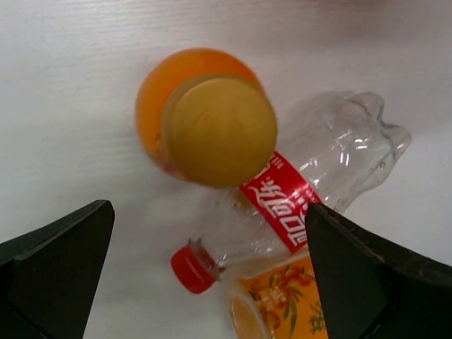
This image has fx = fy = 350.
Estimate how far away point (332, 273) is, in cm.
11.4
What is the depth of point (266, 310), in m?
0.200
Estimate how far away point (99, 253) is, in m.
0.135
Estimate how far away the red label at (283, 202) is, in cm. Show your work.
Actual size ≈ 3.0 cm
Opposite edges: (265, 218), (309, 183)
Size in pixels = √((309 − 265)² + (218 − 183)²) = 56 px
Depth = focal length × actual size ÷ size in pixels = 350 × 3.0 ÷ 56 = 18.8 cm
